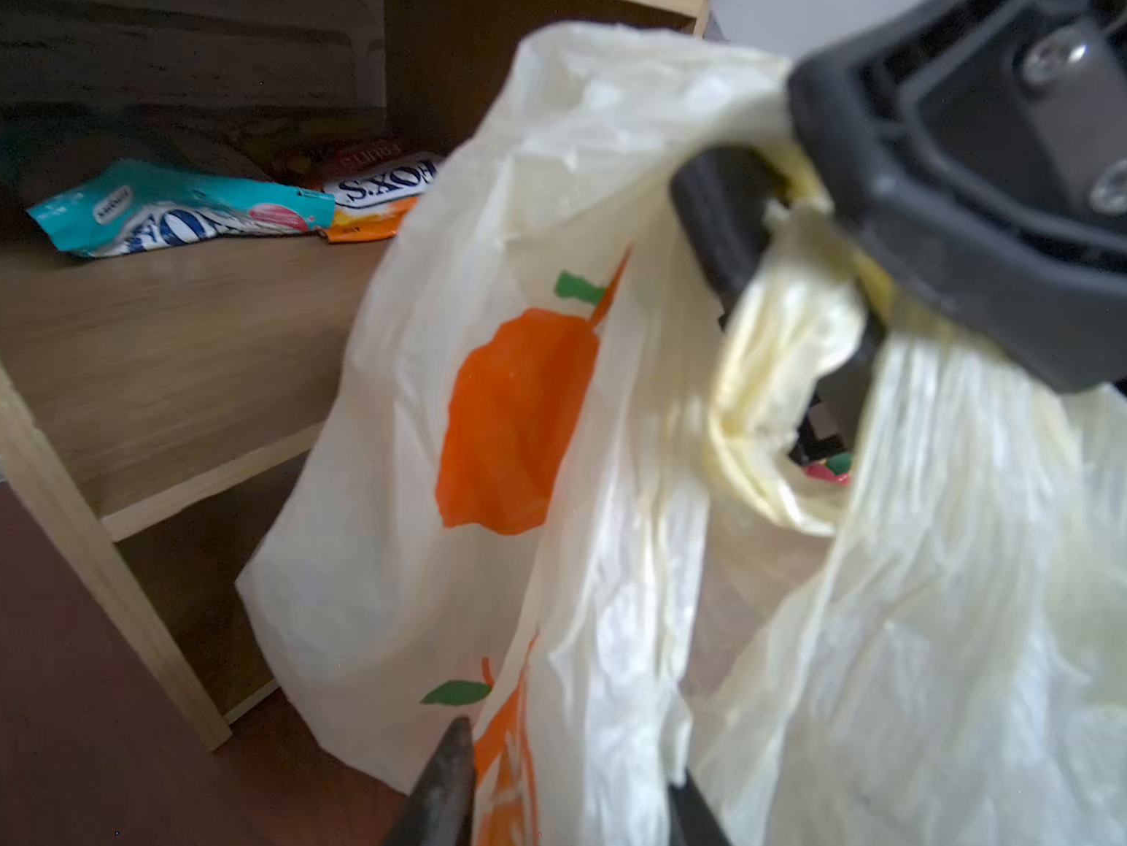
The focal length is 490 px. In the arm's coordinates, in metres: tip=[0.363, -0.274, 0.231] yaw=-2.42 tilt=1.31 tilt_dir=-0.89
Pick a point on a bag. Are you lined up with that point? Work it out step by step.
Bag: pixel (988, 696)
Spot straight below the gripper: (523, 813)
Offset right in the picture ≈ 0.060 m
Offset up in the picture ≈ -0.005 m (measured parallel to the ground, though from here the point appears above the landing spot)
Picture right, in the arm's axes = (cos(yaw), sin(yaw)) = (cos(-2.42), sin(-2.42)) = (-0.751, -0.661)
Picture up, in the arm's axes = (-sin(yaw), cos(yaw)) = (0.661, -0.751)
Move = offset right * picture right + offset up * picture up = 0.060 * (-0.751, -0.661) + (-0.005) * (0.661, -0.751) = (-0.048, -0.036) m
New position = tip + move = (0.363, -0.274) + (-0.048, -0.036) = (0.315, -0.310) m
Length of the move = sqrt((-0.048)^2 + (-0.036)^2) = 0.060 m
Lined up (within 0.02 m)? 0.060 >= 0.02, so no
